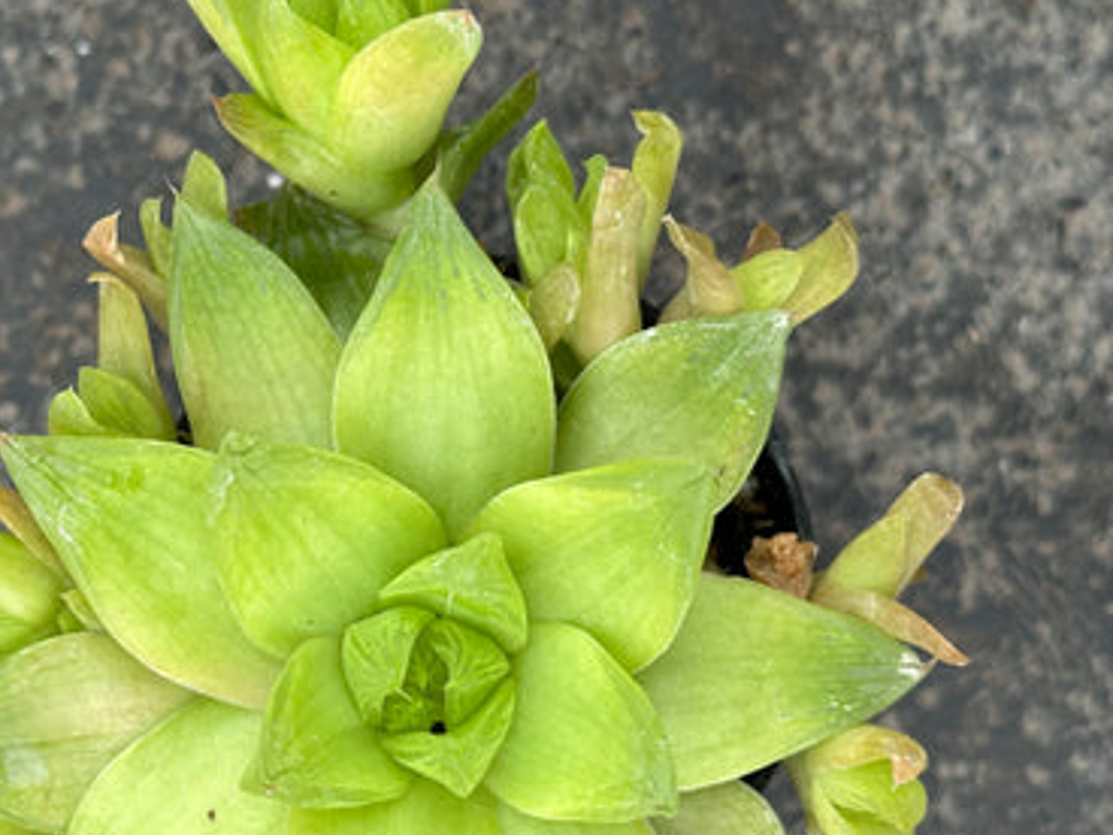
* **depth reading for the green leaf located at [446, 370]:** 25 centimeters.
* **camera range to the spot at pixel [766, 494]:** 34 centimeters.
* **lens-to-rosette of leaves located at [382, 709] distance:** 25 centimeters.
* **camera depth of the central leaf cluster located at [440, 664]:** 26 centimeters.
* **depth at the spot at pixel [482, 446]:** 26 centimeters.
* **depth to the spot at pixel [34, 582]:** 28 centimeters.
